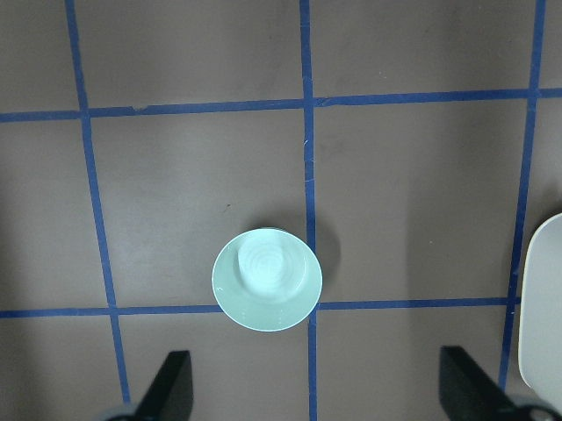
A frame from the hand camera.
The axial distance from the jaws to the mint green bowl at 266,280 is 319 millimetres.
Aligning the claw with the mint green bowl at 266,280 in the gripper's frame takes 32 millimetres to the left and 60 millimetres down.
